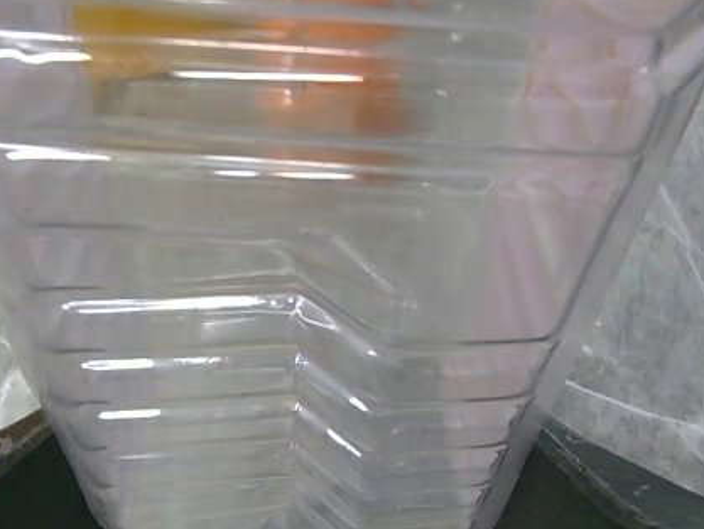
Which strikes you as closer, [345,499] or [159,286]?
[159,286]

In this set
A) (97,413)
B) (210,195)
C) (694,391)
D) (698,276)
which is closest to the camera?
(210,195)

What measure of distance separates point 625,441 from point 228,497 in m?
0.195

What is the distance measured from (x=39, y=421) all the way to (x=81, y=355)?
2.9 centimetres

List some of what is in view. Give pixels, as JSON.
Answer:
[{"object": "clear bottle", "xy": [303, 333]}]

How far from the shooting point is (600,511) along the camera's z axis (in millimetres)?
85

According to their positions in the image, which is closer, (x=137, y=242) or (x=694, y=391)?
(x=137, y=242)

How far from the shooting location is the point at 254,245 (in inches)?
3.03

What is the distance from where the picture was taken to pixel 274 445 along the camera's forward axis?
0.097 meters

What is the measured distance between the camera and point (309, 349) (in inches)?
3.38

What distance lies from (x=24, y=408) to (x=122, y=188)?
0.804 feet

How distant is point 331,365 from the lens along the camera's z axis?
8.7cm

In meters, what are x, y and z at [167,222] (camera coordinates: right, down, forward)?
(-0.021, -0.005, 0.075)

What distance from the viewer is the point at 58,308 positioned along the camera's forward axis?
83 millimetres

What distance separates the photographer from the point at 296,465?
0.325 ft

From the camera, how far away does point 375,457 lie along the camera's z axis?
0.320 feet

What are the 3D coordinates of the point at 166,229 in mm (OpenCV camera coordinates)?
(-21, -4, 76)

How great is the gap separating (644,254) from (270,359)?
258 mm
